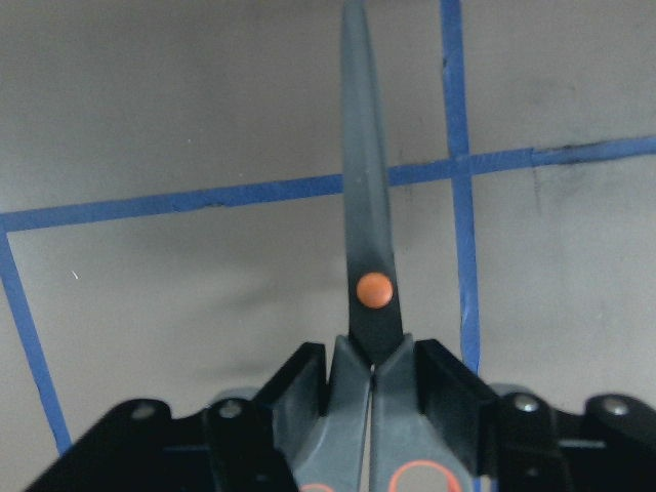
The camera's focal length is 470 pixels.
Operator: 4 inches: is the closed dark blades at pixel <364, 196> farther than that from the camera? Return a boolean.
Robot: True
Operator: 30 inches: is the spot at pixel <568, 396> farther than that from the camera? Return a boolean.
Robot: False
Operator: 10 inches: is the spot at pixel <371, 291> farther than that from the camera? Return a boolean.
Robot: False
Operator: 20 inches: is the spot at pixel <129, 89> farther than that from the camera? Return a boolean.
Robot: False
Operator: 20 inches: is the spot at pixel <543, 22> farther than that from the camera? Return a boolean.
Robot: False
